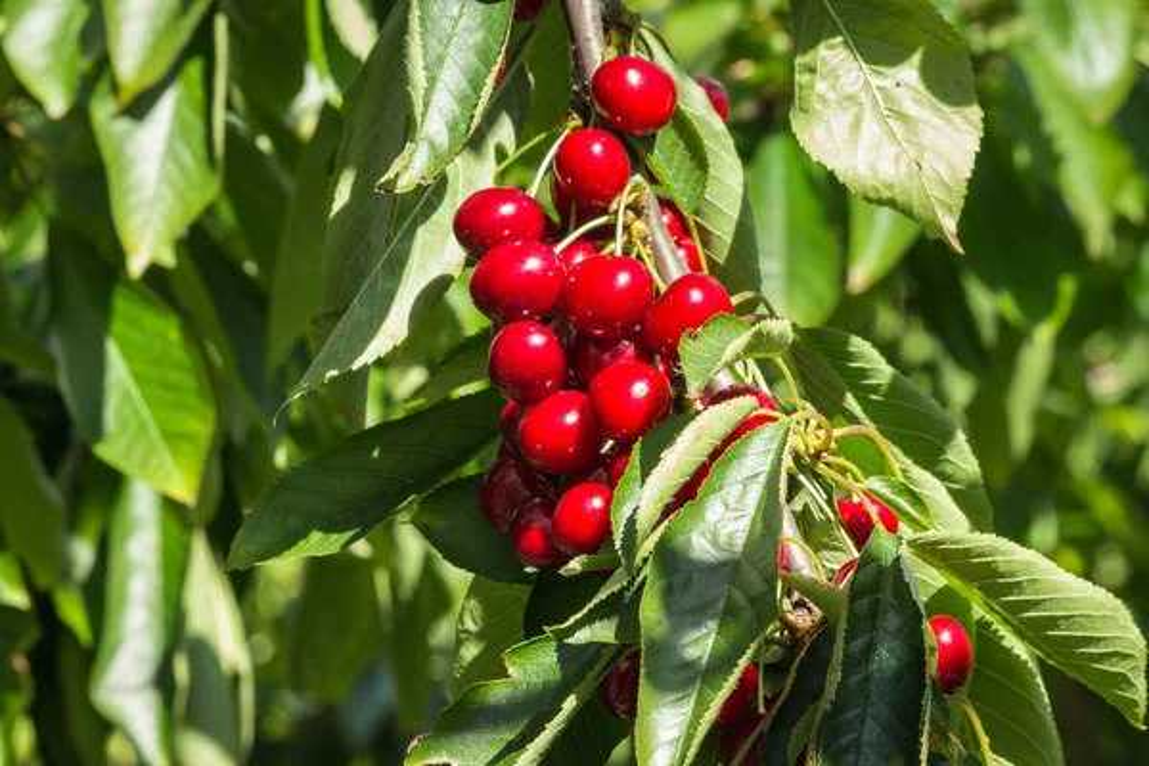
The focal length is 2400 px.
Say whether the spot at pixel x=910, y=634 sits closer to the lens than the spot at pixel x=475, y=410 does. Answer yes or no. Yes
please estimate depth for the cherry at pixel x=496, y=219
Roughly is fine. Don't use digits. Fifty-seven centimetres
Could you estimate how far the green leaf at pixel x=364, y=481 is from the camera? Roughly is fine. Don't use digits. Sixty-one centimetres
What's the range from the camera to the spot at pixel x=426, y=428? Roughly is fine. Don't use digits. Sixty-one centimetres
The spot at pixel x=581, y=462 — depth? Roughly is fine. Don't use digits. Fifty-six centimetres
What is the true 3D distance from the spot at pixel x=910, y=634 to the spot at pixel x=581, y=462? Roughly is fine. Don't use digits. Nine centimetres
